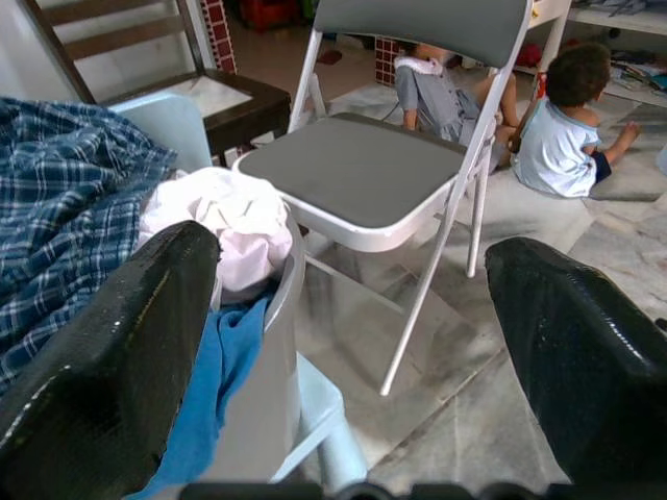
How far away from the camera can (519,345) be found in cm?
8.9

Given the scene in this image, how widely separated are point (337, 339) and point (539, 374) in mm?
943

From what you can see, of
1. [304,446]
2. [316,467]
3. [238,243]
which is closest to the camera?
[238,243]

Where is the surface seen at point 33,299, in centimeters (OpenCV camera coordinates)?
(-17.0, 3.0, 24.1)

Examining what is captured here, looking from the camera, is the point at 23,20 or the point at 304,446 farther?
the point at 23,20

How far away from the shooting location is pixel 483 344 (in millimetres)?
970

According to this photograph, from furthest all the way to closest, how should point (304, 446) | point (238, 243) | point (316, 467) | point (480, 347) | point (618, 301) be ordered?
point (480, 347), point (316, 467), point (304, 446), point (238, 243), point (618, 301)

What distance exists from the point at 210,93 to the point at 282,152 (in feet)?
1.16

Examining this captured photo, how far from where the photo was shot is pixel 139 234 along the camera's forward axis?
0.905 ft

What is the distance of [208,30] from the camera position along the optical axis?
1.27 m

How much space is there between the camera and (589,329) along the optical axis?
2.61 inches

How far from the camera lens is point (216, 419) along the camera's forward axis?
254 millimetres

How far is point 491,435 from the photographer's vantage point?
0.83m

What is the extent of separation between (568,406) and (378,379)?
35.13 inches

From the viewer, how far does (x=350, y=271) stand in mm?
1161

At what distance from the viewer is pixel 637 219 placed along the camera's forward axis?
4.077ft

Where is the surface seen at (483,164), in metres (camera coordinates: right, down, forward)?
(0.275, -0.152, 0.780)

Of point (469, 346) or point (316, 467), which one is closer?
point (316, 467)

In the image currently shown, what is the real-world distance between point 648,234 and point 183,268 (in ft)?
4.74

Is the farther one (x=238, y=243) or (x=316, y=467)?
(x=316, y=467)

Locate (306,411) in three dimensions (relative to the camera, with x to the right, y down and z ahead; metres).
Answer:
(-0.037, 0.232, 0.593)

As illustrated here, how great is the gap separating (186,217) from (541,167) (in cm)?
127.0

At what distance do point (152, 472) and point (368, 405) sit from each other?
2.849 feet
